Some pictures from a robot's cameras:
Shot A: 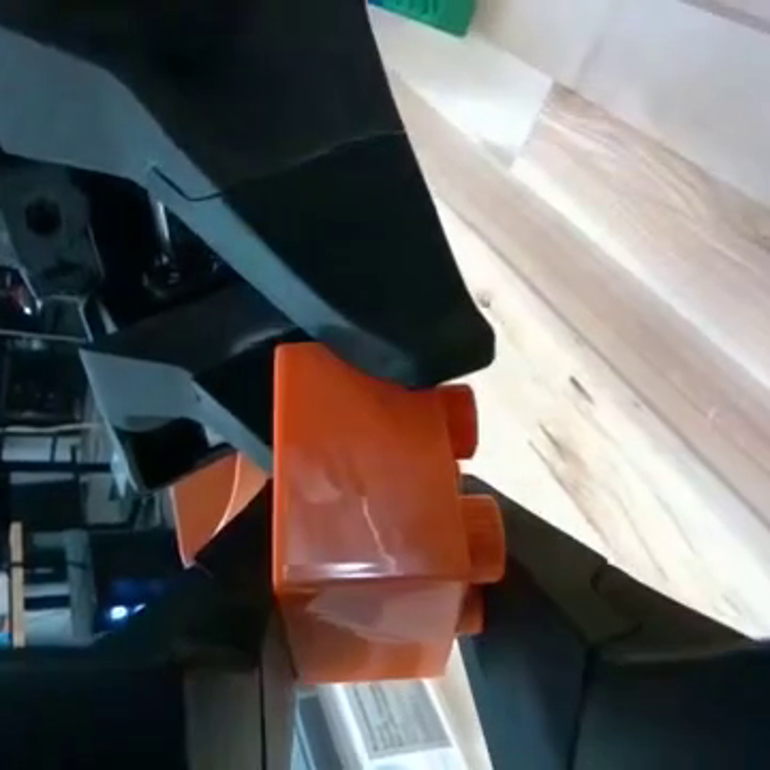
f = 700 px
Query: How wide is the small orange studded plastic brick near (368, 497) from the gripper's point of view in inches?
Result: 1.0 inches
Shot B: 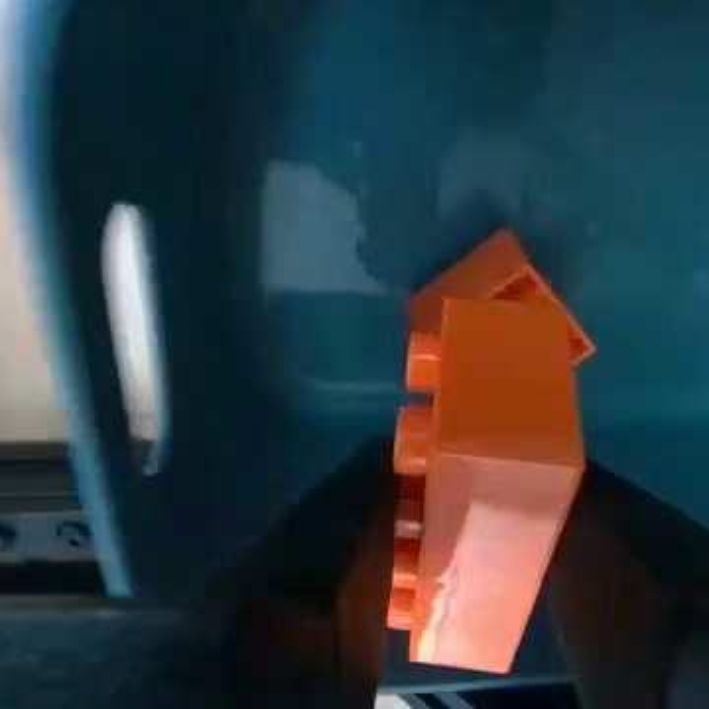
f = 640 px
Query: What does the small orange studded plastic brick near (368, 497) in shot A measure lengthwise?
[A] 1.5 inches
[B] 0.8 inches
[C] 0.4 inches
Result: [A]
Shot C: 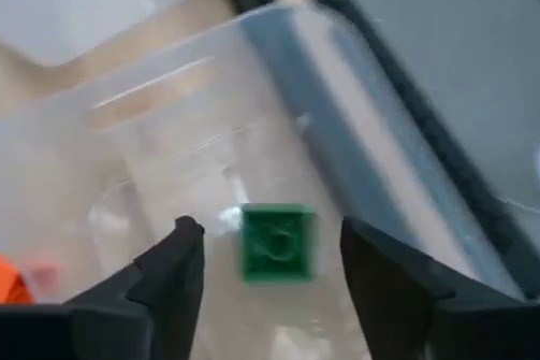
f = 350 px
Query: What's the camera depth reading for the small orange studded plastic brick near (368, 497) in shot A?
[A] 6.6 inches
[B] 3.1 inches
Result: [B]
